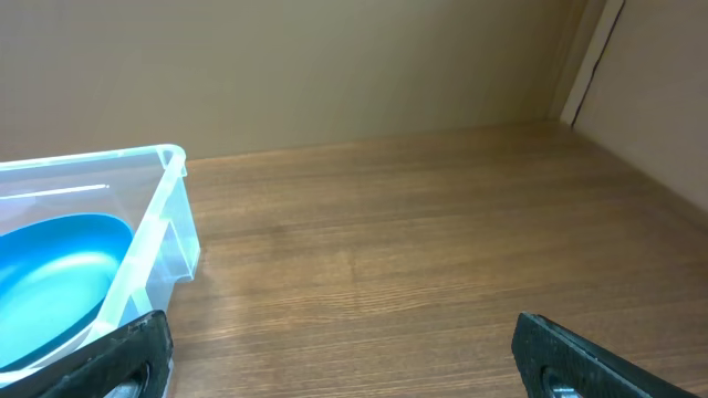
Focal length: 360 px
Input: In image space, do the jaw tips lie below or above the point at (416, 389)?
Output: Above
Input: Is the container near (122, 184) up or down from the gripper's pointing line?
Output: Down
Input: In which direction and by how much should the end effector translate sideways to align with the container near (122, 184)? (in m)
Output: Left by 0.27 m
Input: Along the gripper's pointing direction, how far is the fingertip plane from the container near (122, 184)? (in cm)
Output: 31 cm
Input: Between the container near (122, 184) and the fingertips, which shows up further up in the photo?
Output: The container near (122, 184)
